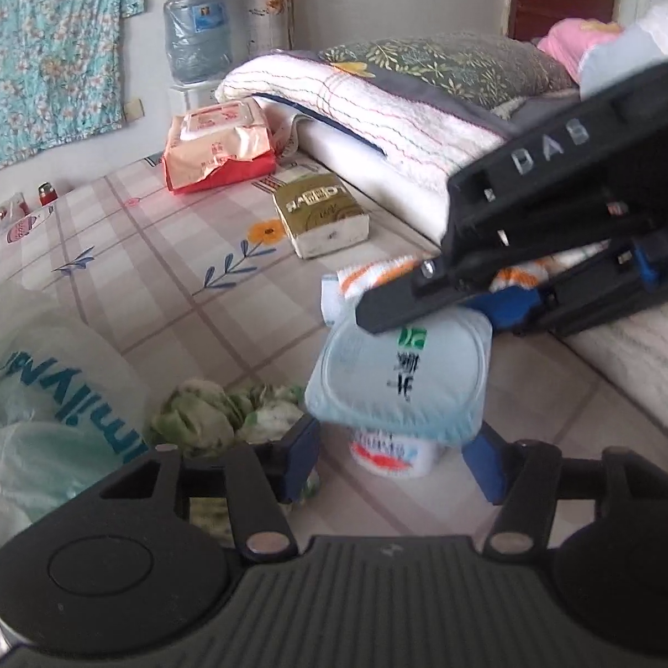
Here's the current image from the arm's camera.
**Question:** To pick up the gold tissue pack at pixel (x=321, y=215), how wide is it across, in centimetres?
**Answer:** 5.4cm.

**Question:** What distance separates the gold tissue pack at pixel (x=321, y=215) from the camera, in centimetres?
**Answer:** 28.5cm.

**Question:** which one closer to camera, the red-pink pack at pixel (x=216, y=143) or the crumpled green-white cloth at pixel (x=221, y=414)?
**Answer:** The crumpled green-white cloth.

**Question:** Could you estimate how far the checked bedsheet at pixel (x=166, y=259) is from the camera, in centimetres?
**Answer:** 30.3cm.

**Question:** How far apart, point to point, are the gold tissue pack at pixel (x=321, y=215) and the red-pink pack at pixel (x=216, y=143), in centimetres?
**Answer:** 17.3cm.

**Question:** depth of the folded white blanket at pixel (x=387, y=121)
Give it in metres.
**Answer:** 0.338m.

